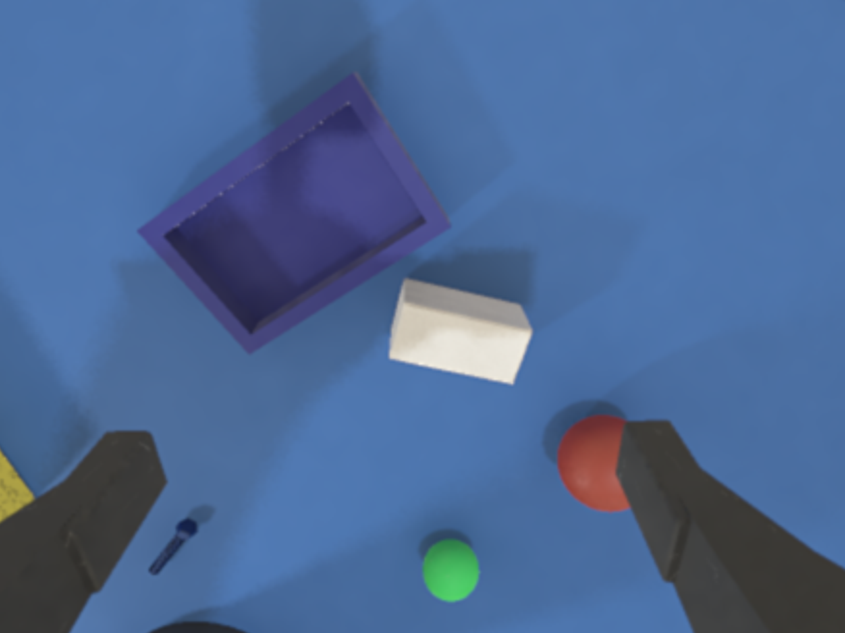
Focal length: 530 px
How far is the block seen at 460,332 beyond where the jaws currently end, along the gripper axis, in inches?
3.8 inches.
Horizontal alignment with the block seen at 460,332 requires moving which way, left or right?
Right.
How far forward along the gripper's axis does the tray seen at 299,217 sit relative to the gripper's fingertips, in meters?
0.120 meters.
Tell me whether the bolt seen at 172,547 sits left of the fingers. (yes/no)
Yes.
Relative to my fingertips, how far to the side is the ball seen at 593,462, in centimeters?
7.7 centimeters to the right.
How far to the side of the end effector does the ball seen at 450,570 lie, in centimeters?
1.8 centimeters to the right.
